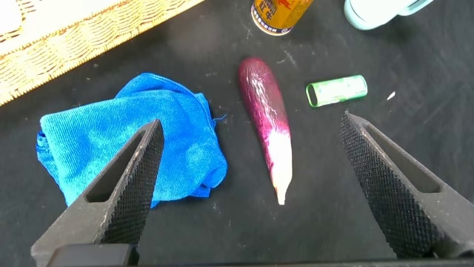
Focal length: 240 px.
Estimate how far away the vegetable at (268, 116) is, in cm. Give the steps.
True span ≈ 14.9 cm
Edges: (249, 59), (290, 181)
Span in pixels = √((290 - 249)² + (181 - 59)²) = 129 px
Distance = focal length · true span / span in pixels = 240 · 14.9 / 129 = 27.7 cm
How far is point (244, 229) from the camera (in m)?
0.27
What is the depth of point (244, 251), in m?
0.26
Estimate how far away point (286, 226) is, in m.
0.28
